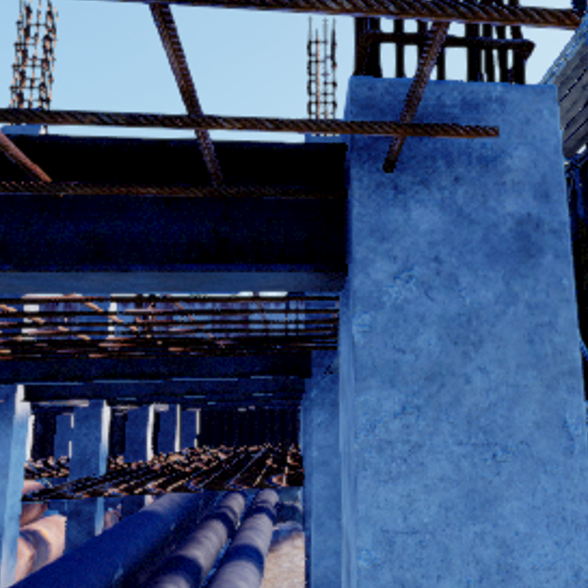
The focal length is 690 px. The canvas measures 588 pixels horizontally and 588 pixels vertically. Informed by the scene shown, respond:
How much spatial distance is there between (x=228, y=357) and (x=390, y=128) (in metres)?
5.72

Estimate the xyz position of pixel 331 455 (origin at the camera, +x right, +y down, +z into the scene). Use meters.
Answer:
(0.41, 1.48, 6.60)

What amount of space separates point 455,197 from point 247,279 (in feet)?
2.10

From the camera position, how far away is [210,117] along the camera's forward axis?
4.83 feet

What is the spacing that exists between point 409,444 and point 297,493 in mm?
27904

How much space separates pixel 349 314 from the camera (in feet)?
6.28

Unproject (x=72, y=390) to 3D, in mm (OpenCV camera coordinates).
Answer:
(-3381, 1483, 12008)

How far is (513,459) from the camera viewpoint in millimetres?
1709

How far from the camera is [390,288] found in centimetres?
179

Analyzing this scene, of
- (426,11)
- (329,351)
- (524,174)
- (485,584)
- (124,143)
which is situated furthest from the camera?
(329,351)

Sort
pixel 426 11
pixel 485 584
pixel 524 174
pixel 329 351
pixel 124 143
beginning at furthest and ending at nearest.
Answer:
pixel 329 351, pixel 124 143, pixel 524 174, pixel 485 584, pixel 426 11

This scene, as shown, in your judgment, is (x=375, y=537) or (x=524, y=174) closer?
(x=375, y=537)

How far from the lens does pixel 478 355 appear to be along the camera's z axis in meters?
1.75

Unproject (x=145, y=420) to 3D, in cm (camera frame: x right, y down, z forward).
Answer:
(-405, 359, 2152)

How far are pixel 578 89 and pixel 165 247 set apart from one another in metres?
7.68

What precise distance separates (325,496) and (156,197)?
4962mm

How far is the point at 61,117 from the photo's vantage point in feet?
4.84

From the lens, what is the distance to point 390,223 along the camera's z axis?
182 centimetres

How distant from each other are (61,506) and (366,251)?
104 feet

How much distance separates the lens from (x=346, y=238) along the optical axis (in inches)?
78.5

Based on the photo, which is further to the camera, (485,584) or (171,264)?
(171,264)

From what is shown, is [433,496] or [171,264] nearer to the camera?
[433,496]

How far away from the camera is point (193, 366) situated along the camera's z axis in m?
7.04
